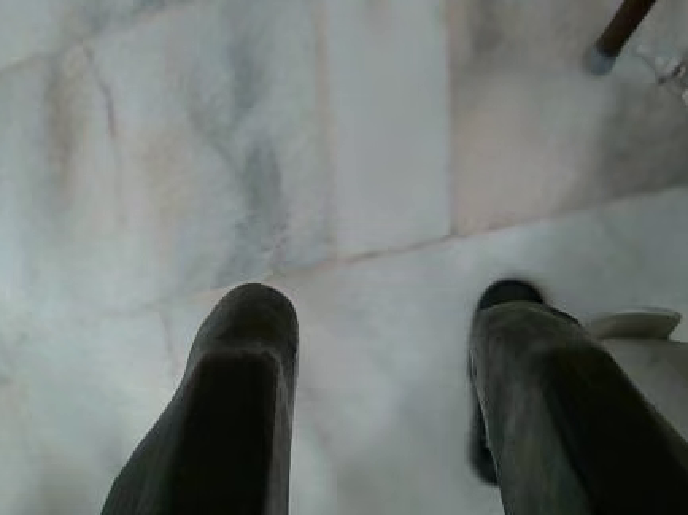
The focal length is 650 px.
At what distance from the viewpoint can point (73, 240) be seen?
0.665 metres

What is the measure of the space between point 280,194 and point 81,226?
21.3 cm

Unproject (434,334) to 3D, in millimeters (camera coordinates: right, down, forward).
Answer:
(87, 75, 616)

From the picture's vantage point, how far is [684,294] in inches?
22.94

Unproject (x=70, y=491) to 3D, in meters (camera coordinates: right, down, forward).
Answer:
(-0.300, 0.257, 0.690)

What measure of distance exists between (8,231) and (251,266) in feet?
0.877

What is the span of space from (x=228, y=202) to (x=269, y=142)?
7.2 cm

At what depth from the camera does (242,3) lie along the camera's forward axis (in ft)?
2.038

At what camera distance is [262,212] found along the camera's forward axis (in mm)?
634

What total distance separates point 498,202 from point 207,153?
0.934ft

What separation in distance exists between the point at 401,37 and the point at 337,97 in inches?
3.14

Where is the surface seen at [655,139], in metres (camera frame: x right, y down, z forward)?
(0.278, -0.105, 0.578)

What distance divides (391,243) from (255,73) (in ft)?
0.687

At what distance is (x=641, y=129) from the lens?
57.9 centimetres

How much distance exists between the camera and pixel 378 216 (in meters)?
0.617

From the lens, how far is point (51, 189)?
665 mm

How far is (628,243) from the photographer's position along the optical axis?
58.7 centimetres

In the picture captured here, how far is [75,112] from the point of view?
655mm
